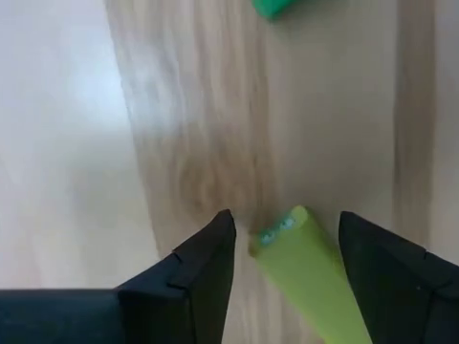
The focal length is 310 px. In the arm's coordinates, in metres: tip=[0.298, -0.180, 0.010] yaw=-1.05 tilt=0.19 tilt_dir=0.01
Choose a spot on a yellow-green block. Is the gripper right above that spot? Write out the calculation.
Yellow-green block: at (303, 268)
Where the gripper would land: (286, 228)
Offset right in the image ≈ 0.006 m
Offset up in the image ≈ -0.014 m
Image right, in the arm's axes = (cos(yaw), sin(yaw)) = (cos(-1.05), sin(-1.05)) = (0.498, -0.867)
Image up, in the arm's axes = (-sin(yaw), cos(yaw)) = (0.867, 0.498)
Move = offset right × image right + offset up × image up = 0.006 × (0.498, -0.867) + (-0.014) × (0.867, 0.498) = (-0.009, -0.012) m
Target = tip + move = (0.298, -0.180) + (-0.009, -0.012) = (0.289, -0.192) m
Distance to move = √((-0.009)² + (-0.012)²) = 0.015 m
Lined up (within 0.02 m)? 0.015 < 0.02, so yes
